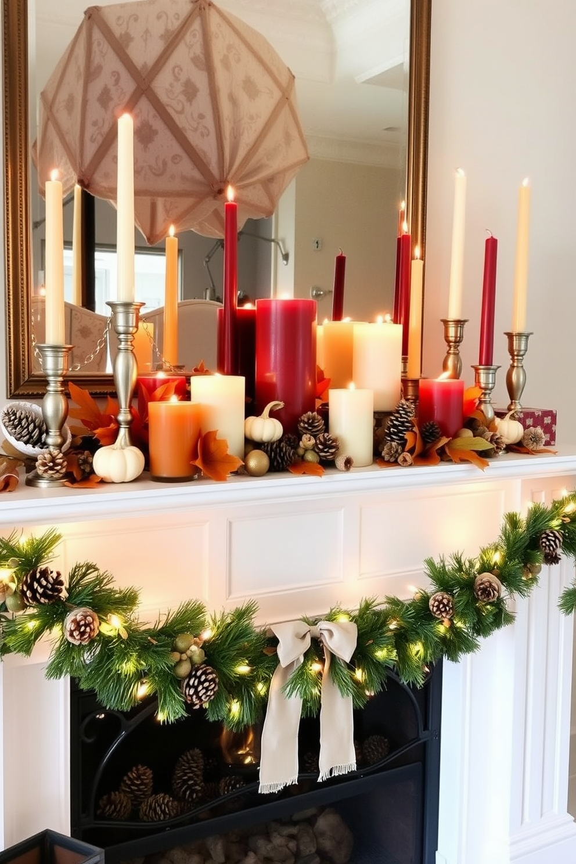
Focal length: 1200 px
To fit around the white pillar candle at [126, 209], the fingers should spread 0.02 meters.
The real-world length of the beige ribbon bow at [292, 706] comes to approximately 0.23 meters.
Out of the orange pillar candle at [173, 439] and the red pillar candle at [230, 291], the one that is bigger in person is the red pillar candle.
A gripper closing on the beige ribbon bow at [292, 706] needs an opening of about 0.12 meters.
The real-world width of the orange pillar candle at [173, 439] is close to 0.06 meters.
Of the orange pillar candle at [173, 439] and the red patterned box at [536, 420], the lower depth value goes to the orange pillar candle.
